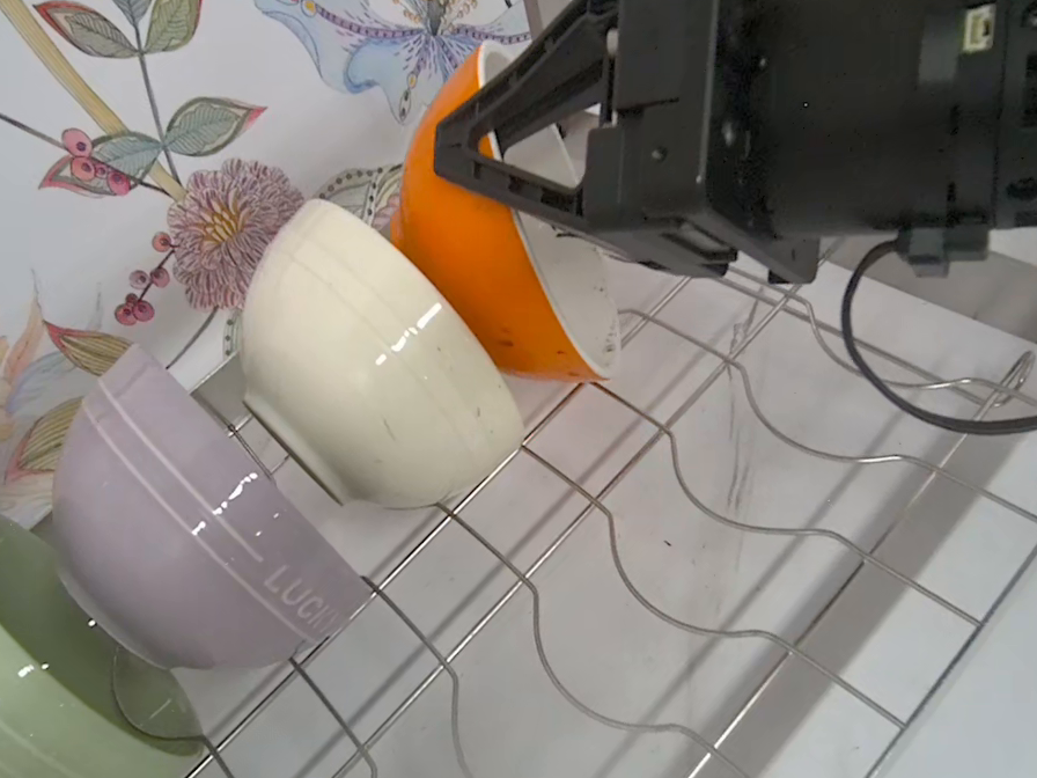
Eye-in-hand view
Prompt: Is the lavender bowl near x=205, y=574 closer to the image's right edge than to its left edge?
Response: no

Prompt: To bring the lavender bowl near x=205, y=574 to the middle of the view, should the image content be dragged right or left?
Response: right

